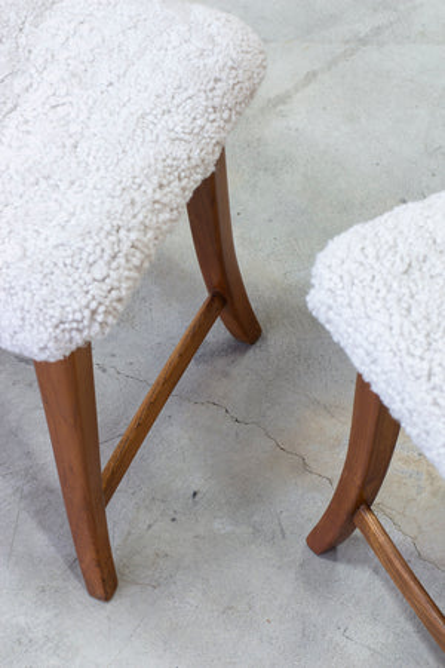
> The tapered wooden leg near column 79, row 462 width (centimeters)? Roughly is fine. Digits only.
5
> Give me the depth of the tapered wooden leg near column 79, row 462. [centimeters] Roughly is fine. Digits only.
136
